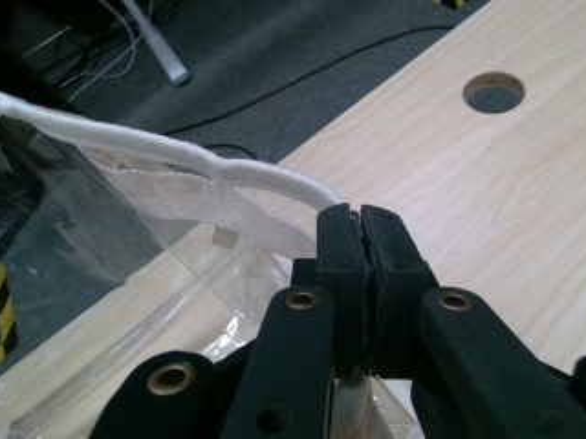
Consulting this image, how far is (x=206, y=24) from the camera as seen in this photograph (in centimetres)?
173.4

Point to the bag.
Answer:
(63, 240)

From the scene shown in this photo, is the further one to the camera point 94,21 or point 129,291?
point 94,21

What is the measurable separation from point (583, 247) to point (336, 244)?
0.24 m

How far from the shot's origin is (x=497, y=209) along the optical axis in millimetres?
280

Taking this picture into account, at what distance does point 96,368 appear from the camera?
321 millimetres

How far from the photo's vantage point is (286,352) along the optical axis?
60 millimetres

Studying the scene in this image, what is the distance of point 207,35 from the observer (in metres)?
1.69

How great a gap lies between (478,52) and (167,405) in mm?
403

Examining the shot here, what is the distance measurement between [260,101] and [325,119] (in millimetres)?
271

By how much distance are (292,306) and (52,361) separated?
34.5 centimetres

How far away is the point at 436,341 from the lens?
65mm

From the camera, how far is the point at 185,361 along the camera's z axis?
0.210ft

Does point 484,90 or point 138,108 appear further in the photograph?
point 138,108

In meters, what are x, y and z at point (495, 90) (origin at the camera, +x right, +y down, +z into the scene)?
(0.178, -0.114, 0.336)

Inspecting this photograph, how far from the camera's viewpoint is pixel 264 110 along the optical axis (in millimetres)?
1358

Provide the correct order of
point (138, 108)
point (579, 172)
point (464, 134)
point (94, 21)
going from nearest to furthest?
point (579, 172) < point (464, 134) < point (138, 108) < point (94, 21)

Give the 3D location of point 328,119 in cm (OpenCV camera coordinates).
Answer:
(11.4, -31.3, 124.3)
